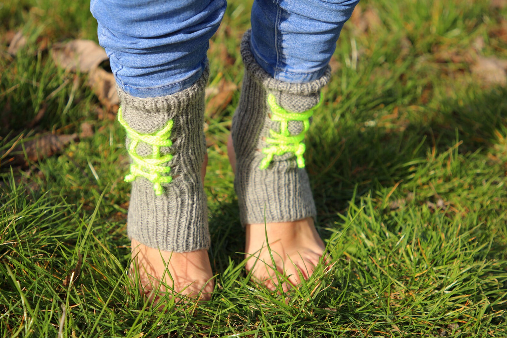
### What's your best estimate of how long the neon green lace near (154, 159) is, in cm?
around 10.0 cm

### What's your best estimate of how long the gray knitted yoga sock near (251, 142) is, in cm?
around 23.1 cm

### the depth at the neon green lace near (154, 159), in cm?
65.0 cm from the camera.

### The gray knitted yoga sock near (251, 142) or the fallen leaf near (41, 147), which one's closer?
The gray knitted yoga sock is the nearer one.

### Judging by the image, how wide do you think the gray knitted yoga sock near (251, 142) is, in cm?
Probably around 8.5 cm.

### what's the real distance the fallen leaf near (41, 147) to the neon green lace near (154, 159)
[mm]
Best guess: 303 mm.

